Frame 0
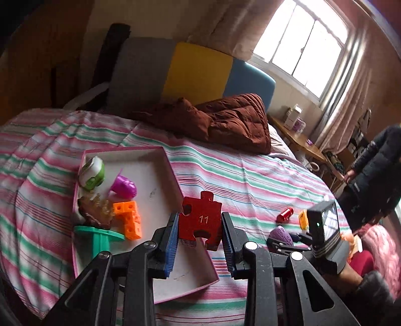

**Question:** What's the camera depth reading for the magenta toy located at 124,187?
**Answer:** 230 mm

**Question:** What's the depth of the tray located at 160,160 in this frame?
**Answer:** 340 mm

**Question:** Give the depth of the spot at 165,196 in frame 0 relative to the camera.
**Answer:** 283 mm

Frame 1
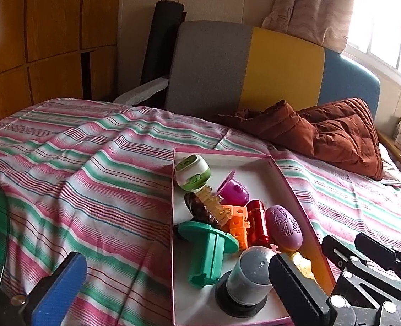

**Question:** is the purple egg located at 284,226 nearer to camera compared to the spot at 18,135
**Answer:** Yes

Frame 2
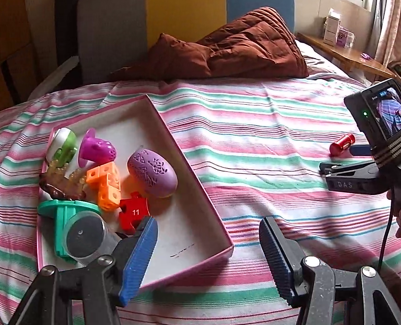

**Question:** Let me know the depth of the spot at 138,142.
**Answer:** 295 mm

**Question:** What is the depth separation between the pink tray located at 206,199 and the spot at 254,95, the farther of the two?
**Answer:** 211 mm

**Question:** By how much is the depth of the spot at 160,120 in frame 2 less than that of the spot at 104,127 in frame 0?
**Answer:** 90 mm

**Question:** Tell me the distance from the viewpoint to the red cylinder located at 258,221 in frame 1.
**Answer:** 267 mm

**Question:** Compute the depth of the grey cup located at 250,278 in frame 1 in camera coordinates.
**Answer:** 157 mm

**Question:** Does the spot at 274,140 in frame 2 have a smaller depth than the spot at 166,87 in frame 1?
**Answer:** Yes

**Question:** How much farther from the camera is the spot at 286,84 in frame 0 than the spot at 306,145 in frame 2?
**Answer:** 782 mm

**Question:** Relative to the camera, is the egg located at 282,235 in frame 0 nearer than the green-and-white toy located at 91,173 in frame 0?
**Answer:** No

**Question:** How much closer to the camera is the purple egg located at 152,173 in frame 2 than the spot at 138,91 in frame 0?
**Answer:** 591 mm

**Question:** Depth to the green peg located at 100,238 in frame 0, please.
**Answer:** 155 mm

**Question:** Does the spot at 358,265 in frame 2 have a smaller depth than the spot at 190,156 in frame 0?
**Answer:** Yes

